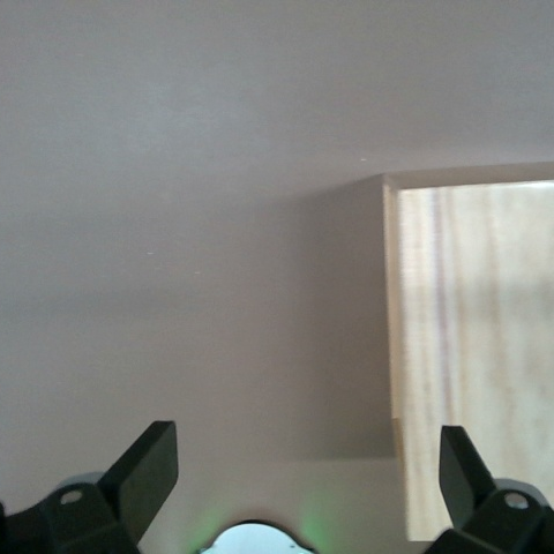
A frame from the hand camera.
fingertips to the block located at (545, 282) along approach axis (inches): 7.8
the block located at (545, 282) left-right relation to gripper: right
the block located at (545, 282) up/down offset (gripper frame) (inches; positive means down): -1.8
